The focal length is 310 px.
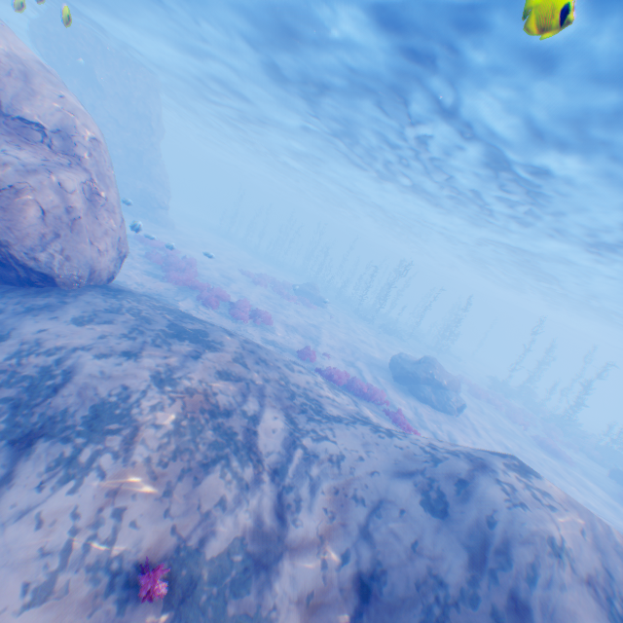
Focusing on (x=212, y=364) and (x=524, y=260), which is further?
(x=524, y=260)

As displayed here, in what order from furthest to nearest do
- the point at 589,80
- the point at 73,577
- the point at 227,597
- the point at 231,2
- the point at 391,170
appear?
1. the point at 391,170
2. the point at 231,2
3. the point at 589,80
4. the point at 227,597
5. the point at 73,577

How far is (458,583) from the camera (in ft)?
13.7

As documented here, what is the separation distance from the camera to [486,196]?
1994 centimetres

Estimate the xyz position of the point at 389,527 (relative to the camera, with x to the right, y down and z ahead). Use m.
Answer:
(1.19, 3.29, 4.75)

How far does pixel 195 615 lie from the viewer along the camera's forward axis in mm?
3533

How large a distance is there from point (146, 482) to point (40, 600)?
1307mm

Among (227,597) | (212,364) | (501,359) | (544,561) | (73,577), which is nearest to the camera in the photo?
(73,577)

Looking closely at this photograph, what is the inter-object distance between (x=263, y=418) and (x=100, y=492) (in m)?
2.83

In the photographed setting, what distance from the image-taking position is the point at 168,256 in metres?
20.4

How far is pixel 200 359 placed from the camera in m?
6.75

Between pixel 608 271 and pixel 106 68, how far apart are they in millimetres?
44010

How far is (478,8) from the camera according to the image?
8328 millimetres

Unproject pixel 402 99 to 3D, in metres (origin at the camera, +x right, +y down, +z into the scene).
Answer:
(4.12, -9.57, 14.09)

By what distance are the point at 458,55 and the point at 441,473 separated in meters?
12.4

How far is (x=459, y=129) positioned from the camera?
46.6 ft

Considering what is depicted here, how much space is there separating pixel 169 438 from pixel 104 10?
95.6 ft

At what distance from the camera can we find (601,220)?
1598cm

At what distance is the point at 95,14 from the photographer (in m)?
21.9

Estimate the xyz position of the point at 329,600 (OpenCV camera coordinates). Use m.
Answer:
(0.24, 3.79, 4.09)

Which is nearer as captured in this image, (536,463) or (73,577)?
(73,577)

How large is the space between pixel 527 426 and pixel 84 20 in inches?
1840

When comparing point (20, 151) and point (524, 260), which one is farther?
point (524, 260)
